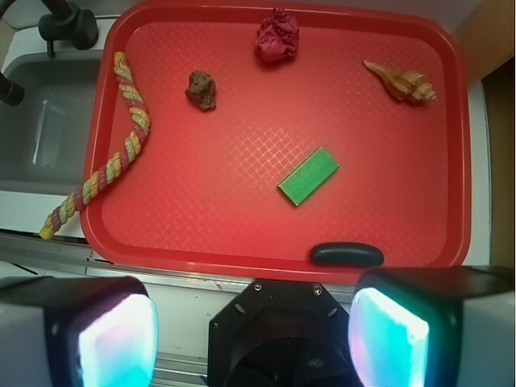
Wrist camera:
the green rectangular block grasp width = 3.1 cm
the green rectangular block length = 6.5 cm
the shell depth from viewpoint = 28.7 cm
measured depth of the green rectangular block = 28.8 cm
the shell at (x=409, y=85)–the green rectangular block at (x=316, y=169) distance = 14.5 cm
